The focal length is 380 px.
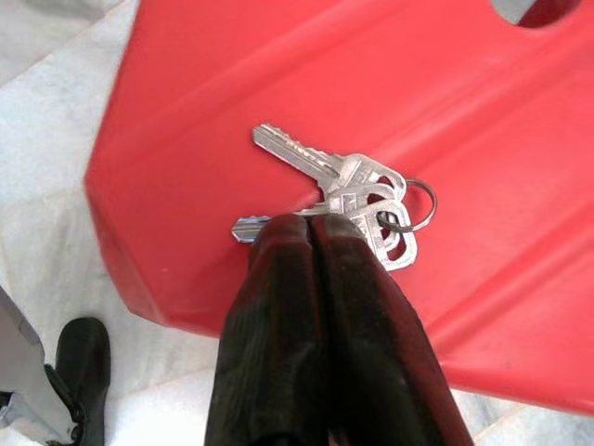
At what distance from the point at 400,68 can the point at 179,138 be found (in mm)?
77

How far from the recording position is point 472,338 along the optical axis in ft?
0.358

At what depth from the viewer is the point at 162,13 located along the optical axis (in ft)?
0.377

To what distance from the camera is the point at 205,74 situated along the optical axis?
11.7 centimetres

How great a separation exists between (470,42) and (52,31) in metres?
0.693

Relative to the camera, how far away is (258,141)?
4.62 inches

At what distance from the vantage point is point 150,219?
0.111 m

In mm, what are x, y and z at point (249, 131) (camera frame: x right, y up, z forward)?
(-15, 28, 120)

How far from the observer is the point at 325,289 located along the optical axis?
0.067 metres

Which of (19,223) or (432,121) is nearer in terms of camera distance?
(432,121)

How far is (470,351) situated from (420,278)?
2.5 centimetres

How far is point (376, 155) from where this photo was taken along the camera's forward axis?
0.387ft

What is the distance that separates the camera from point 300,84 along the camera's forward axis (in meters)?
0.122

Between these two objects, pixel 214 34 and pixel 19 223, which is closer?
pixel 214 34

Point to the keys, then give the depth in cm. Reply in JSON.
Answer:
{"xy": [356, 190], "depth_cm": 11.1}

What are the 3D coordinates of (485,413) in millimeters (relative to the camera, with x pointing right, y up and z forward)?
(259, -266, 506)

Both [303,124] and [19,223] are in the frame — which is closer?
[303,124]

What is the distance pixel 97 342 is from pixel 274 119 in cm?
49.5
